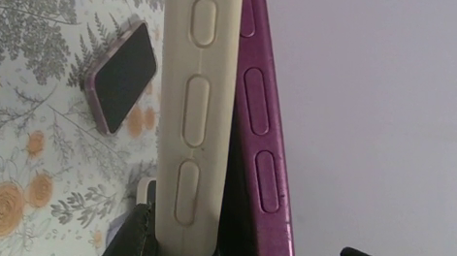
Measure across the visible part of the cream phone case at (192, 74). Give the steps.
Real span ≈ 1.1 cm
Endpoints: (163, 73), (235, 77)
Apparent span = √((235 - 163)² + (77 - 73)²) = 72 px
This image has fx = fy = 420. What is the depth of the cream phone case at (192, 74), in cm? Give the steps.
Depth = focal length · real span / apparent span = 420 · 1.1 / 72 = 6.4 cm
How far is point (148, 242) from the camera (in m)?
0.073
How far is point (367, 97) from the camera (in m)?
0.732
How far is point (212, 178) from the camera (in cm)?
6.8
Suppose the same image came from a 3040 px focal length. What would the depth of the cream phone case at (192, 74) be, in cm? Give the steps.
Depth = focal length · real span / apparent span = 3040 · 1.1 / 72 = 46.4 cm
